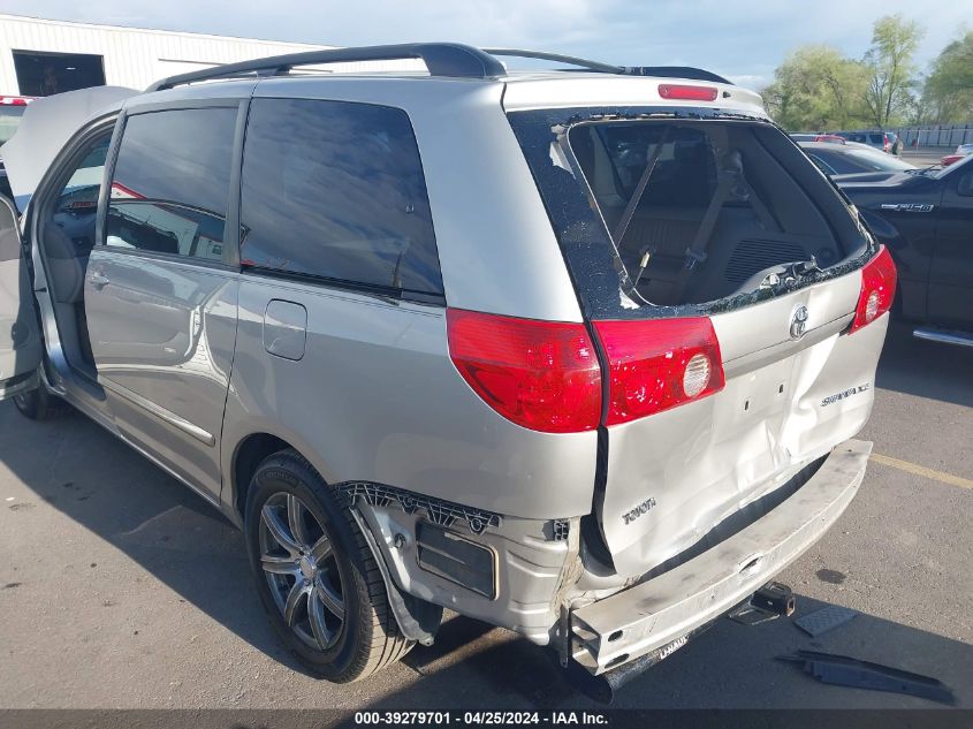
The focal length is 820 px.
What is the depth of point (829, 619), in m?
3.141
